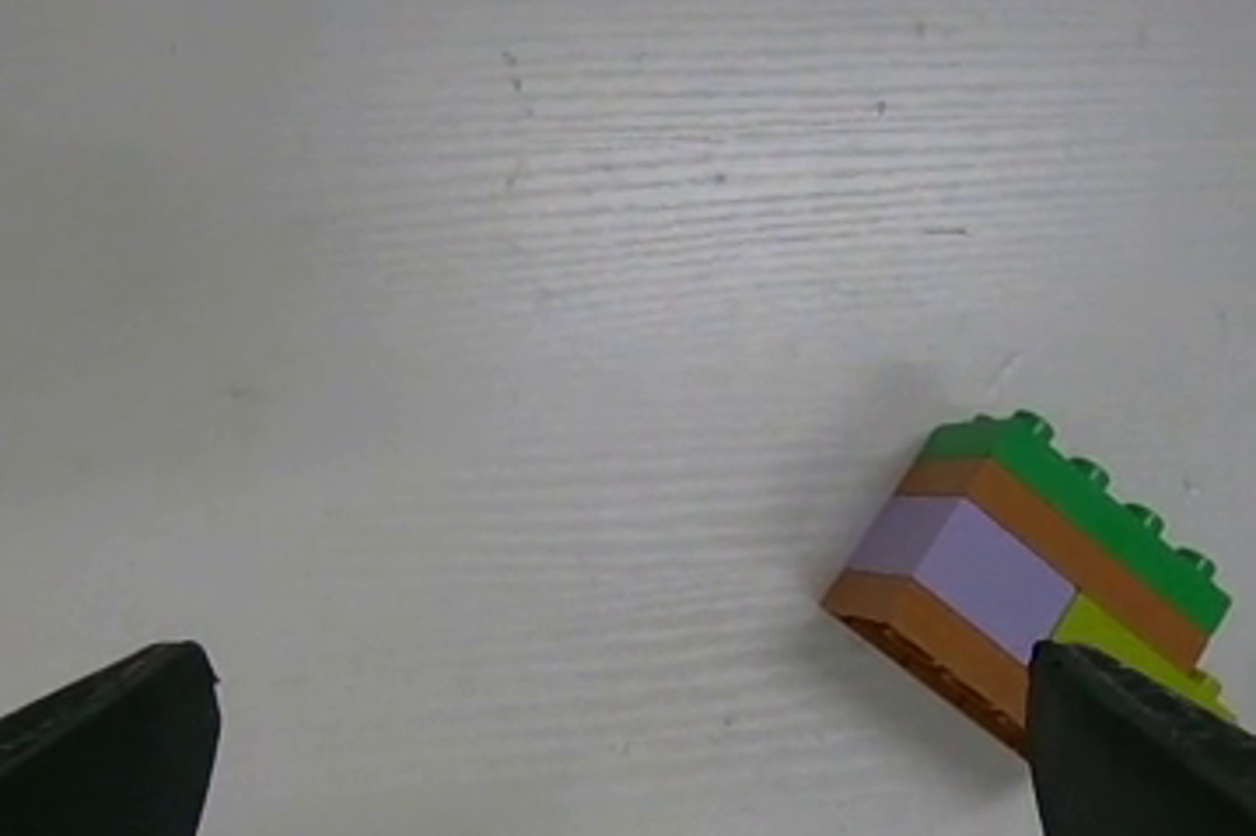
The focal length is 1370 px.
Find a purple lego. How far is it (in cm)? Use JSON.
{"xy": [939, 540], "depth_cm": 26.3}
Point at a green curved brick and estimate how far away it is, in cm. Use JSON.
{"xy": [1068, 484], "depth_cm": 27.1}
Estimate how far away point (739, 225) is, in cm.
28.2
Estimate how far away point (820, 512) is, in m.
0.288
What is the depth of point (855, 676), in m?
0.291
